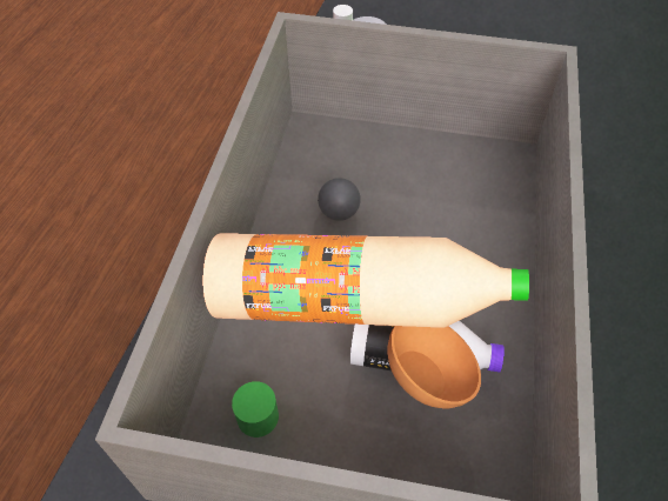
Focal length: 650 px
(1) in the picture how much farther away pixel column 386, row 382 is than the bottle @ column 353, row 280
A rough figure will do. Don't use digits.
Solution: thirteen centimetres
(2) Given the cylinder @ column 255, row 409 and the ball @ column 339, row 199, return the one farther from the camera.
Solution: the ball
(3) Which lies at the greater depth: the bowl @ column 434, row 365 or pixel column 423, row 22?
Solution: pixel column 423, row 22
